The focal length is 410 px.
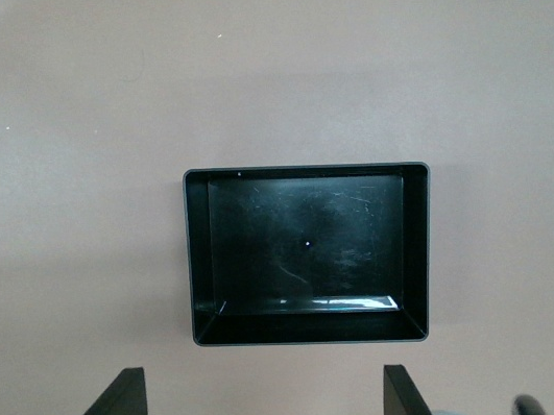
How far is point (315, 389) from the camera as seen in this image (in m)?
0.646

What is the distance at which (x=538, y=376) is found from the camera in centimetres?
62.1

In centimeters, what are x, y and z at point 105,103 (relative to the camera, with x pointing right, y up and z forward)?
(-26.1, 15.9, 63.3)

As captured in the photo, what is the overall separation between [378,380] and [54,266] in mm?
555

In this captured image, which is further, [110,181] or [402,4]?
[110,181]

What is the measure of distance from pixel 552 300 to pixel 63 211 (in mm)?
788

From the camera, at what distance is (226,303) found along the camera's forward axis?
2.084 ft

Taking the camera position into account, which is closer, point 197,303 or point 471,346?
point 197,303

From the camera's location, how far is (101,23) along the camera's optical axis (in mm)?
623

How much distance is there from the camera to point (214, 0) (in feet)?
2.002

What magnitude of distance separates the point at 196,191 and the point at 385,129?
0.966ft

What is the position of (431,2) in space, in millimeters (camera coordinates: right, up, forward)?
(225, 299, 590)

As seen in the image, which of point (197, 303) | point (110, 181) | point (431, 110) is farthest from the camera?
point (110, 181)

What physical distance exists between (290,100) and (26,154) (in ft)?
1.381

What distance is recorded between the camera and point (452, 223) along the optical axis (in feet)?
2.010

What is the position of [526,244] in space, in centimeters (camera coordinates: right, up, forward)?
(38.8, -5.7, 60.7)

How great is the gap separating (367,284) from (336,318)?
2.90 inches

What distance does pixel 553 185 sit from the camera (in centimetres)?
59.8

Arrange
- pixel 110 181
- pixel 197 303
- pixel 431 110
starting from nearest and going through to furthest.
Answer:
1. pixel 197 303
2. pixel 431 110
3. pixel 110 181

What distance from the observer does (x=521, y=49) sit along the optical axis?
586 mm

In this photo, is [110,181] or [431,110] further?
[110,181]

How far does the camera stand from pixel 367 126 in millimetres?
610

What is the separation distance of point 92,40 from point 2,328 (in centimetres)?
48.8
